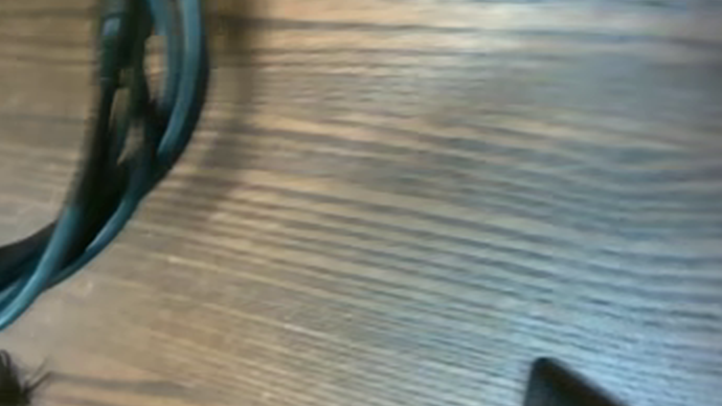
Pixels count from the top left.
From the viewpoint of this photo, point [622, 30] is 14 centimetres away.
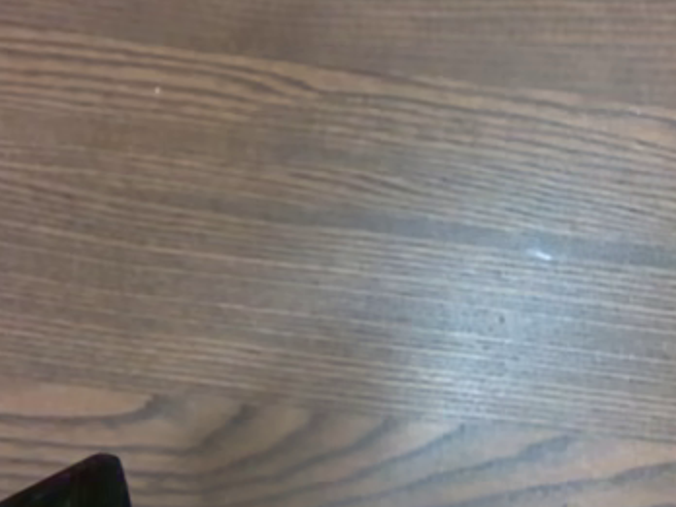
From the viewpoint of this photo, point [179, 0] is 33 centimetres away.
